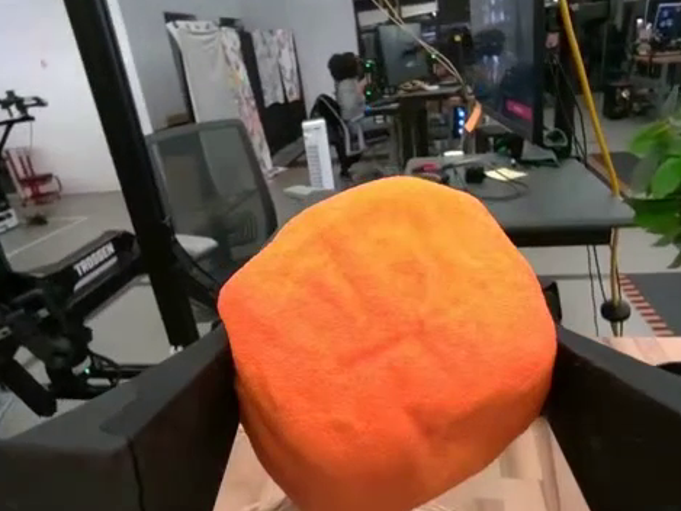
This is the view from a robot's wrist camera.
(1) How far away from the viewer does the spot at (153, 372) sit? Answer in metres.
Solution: About 0.077 metres
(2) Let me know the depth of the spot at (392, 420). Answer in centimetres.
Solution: About 7.9 centimetres
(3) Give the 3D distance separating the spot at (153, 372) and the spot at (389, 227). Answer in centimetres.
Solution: About 4.7 centimetres
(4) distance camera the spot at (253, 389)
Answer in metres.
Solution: About 0.084 metres
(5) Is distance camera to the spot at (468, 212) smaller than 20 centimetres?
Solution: Yes
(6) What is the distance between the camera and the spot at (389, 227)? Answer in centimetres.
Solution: About 8.6 centimetres
